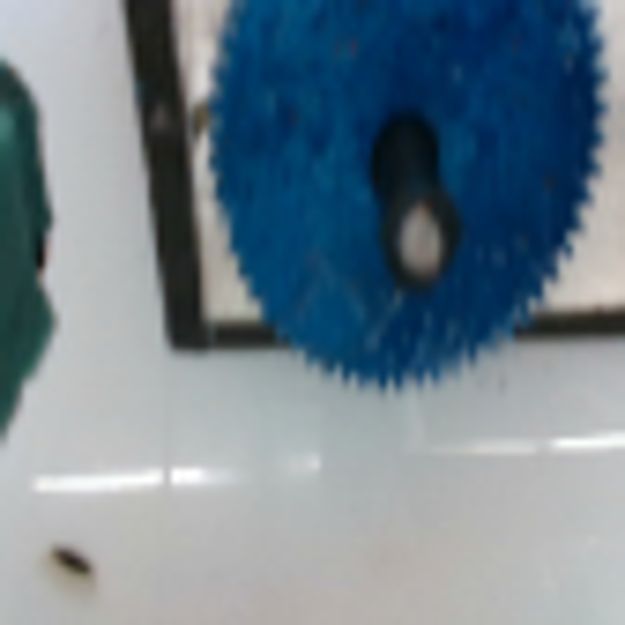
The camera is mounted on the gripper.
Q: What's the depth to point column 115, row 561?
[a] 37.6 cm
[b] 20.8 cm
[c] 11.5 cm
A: a
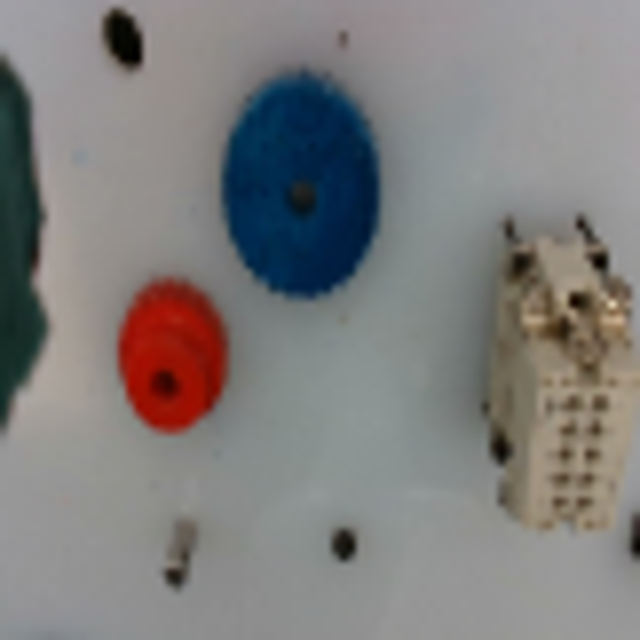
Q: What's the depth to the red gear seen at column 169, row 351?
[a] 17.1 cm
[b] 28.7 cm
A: b
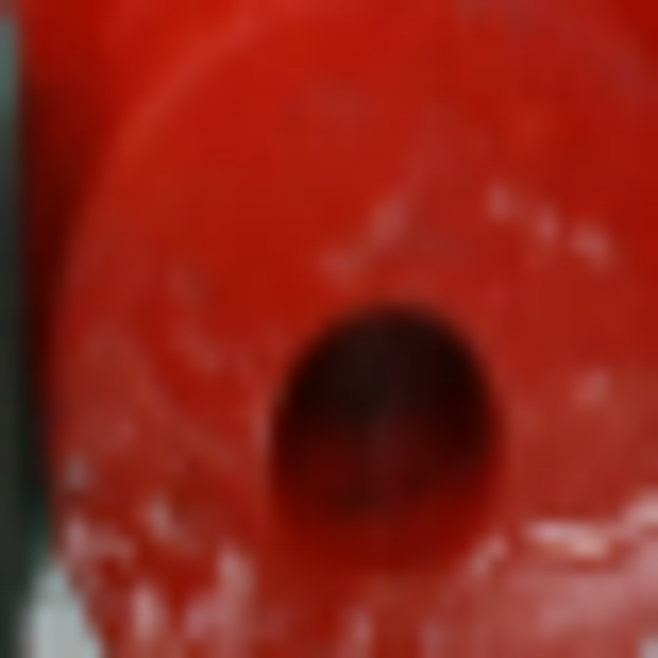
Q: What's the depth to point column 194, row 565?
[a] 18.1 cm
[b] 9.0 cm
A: b
